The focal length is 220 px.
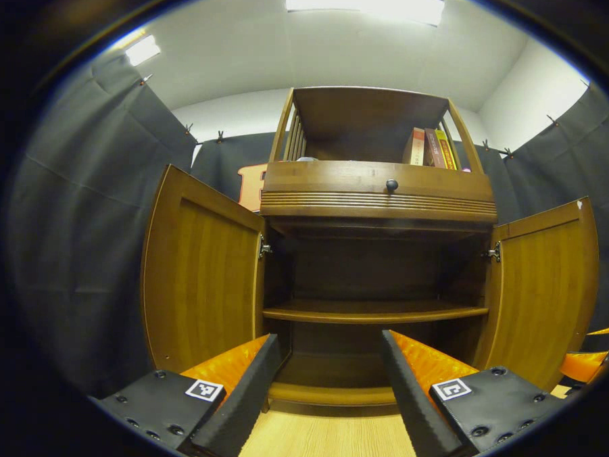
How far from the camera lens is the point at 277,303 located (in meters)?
0.53

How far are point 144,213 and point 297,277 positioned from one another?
0.73 metres

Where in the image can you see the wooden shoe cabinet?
(378,195)

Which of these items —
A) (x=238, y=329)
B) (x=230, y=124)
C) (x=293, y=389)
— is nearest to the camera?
(x=238, y=329)

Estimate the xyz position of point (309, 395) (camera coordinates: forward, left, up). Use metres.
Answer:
(0.395, 0.002, -0.479)

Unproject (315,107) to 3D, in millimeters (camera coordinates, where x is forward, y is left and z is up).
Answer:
(717, -31, 531)

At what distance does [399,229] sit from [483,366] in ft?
1.46

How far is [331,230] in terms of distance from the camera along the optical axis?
0.49 m

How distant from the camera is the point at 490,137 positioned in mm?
1276

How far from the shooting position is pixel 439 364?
7.3 cm

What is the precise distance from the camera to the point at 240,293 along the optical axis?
0.36 m

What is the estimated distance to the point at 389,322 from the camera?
1.206ft

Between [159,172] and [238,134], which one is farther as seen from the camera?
[238,134]

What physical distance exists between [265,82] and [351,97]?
1.67 m

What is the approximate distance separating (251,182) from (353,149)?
1.719ft

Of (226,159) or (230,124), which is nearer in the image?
(226,159)

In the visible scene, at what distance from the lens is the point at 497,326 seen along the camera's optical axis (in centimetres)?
27.8

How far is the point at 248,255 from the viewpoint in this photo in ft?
1.28

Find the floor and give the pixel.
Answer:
(329, 444)
